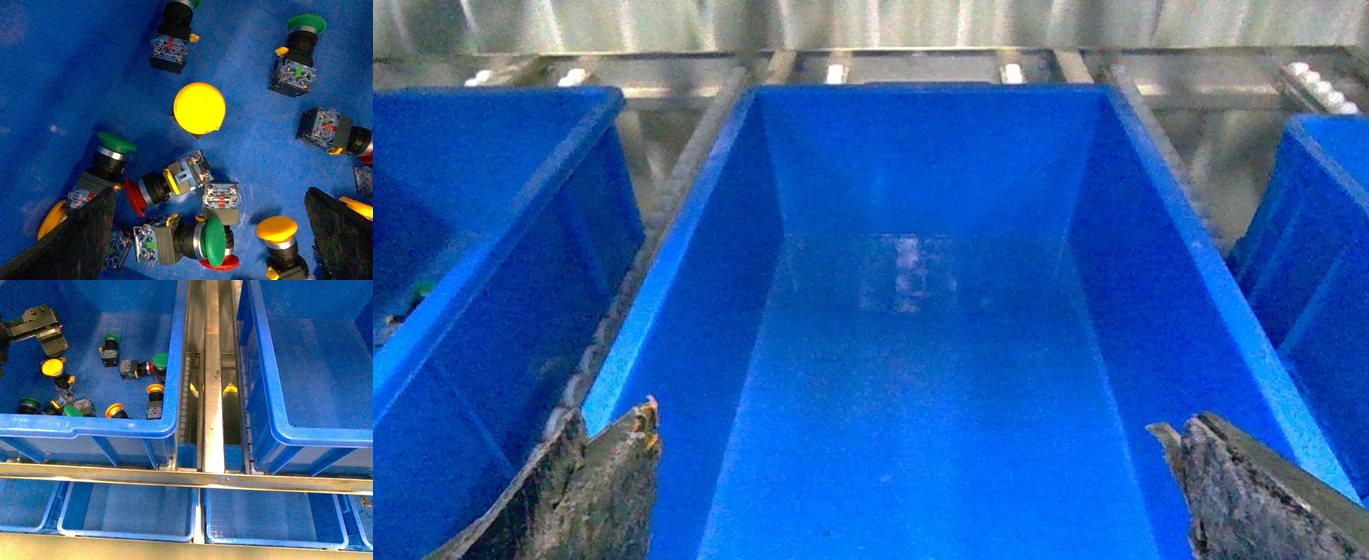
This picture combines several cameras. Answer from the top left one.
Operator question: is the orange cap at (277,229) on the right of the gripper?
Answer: Yes.
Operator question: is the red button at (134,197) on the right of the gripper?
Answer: No.
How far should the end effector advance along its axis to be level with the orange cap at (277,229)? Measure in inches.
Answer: Roughly 2.4 inches.
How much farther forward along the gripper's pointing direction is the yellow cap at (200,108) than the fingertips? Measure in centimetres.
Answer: Roughly 7.0 centimetres.
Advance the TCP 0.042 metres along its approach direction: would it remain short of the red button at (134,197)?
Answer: Yes.
